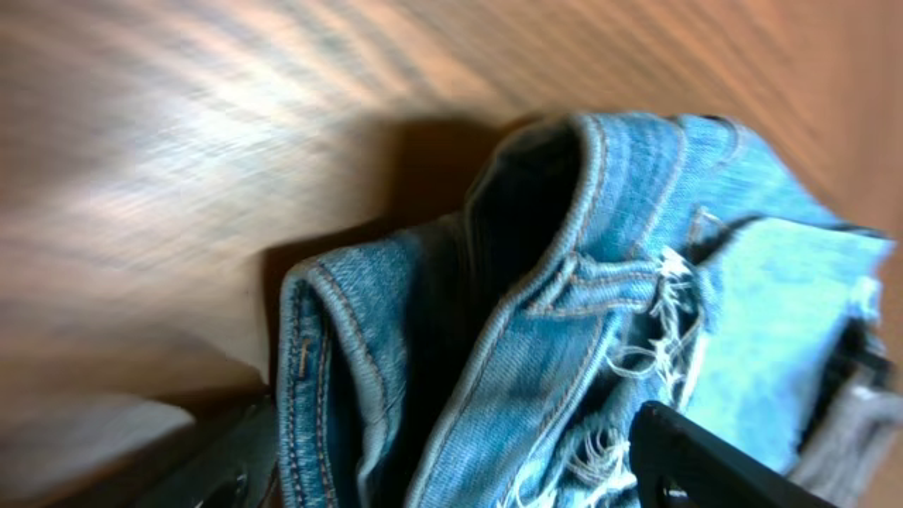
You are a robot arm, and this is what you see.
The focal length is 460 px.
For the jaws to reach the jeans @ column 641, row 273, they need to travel 50 mm right, 16 mm up and 35 mm forward.
